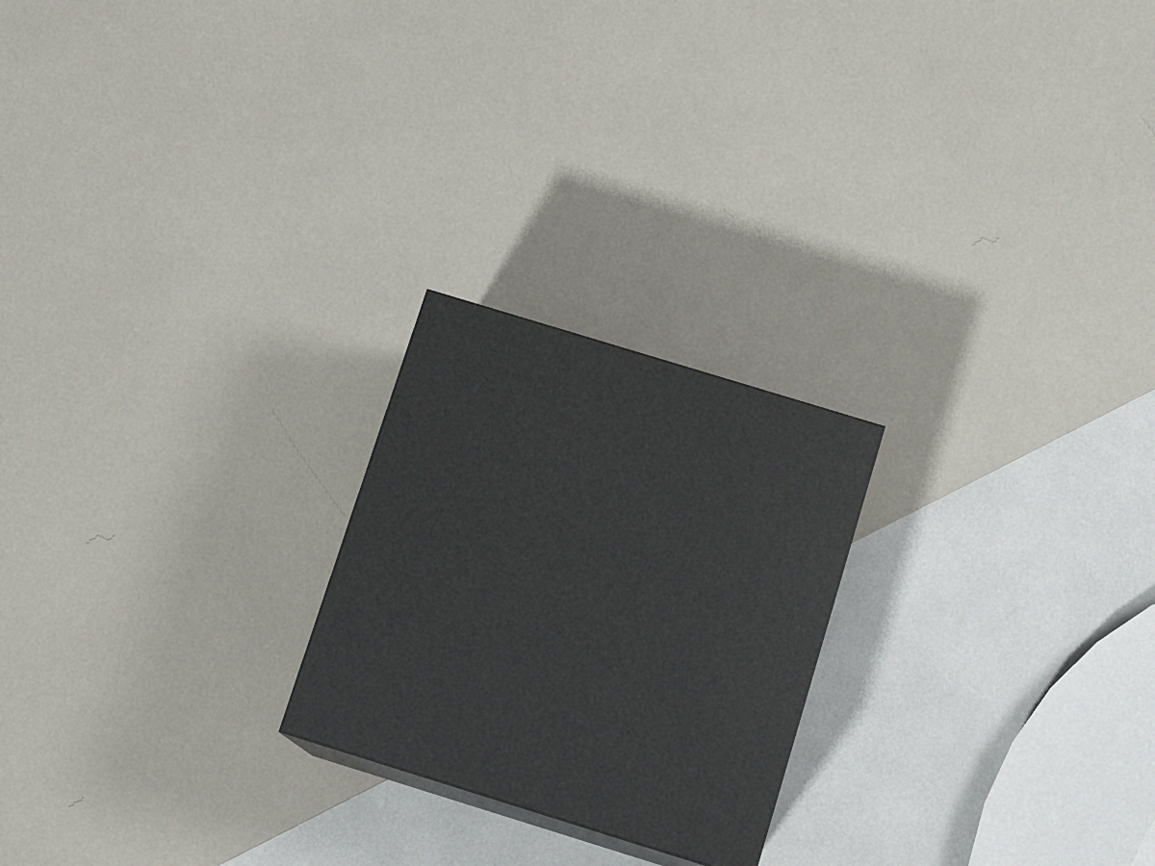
The camera sees the box @ (583, 588) at a depth of 66.7 cm.
The camera sees the surface at (948, 433) at a depth of 76.5 cm.
The camera sees the surface at (460, 388) at a depth of 67.9 cm.
The camera sees the surface at (779, 608) at a depth of 66.6 cm.
The camera sees the surface at (721, 398) at a depth of 67.9 cm.
